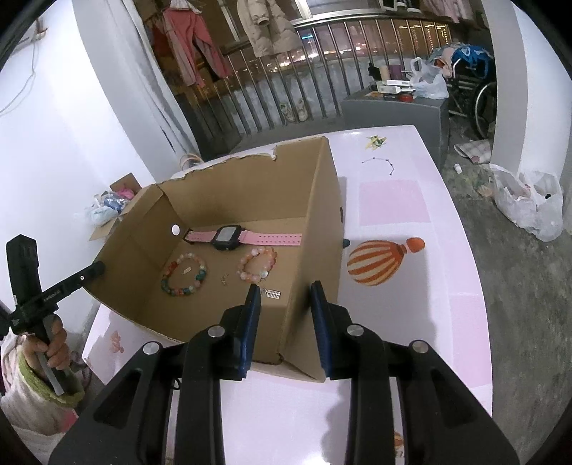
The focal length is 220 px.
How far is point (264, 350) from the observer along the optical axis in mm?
194

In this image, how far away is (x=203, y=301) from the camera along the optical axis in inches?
10.32

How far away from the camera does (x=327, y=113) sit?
1947 millimetres

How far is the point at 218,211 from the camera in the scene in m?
0.34

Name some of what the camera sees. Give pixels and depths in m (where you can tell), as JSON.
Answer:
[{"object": "necklace", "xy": [379, 166]}, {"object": "box", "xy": [315, 221], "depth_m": 0.145}, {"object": "desk", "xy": [411, 303], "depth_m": 0.178}]

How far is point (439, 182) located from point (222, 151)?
206.9cm

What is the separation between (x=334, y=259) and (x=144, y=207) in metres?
0.30

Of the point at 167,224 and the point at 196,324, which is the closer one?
the point at 196,324

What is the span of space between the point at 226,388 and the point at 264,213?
23.4 centimetres

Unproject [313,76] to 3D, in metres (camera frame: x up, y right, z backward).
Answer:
(1.546, 0.290, -1.682)

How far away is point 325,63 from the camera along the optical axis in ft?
5.09

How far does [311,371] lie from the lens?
0.12m

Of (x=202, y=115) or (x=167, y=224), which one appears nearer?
(x=167, y=224)

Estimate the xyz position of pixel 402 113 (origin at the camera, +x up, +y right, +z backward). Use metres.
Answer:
(0.565, 0.544, -0.780)

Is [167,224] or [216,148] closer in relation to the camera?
[167,224]

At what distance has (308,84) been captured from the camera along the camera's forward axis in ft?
5.79

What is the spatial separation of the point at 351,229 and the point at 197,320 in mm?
224

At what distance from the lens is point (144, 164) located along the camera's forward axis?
42.87 inches
